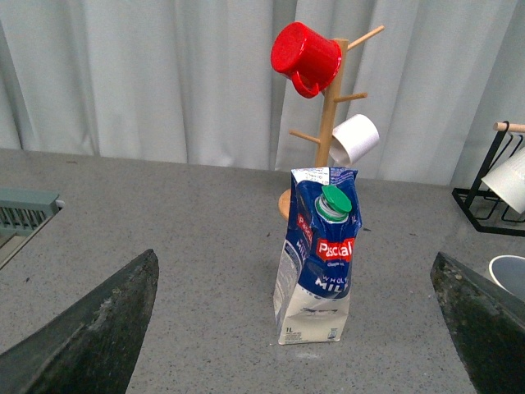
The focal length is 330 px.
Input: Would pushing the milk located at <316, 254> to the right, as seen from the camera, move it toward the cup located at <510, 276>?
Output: yes
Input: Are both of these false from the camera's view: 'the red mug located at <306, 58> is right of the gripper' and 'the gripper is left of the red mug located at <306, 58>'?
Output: no
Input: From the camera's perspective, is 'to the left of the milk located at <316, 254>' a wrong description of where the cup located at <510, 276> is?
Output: yes
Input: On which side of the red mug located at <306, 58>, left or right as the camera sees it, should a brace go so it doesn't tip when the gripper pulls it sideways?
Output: left
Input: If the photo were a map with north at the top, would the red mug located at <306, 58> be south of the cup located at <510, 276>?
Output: no
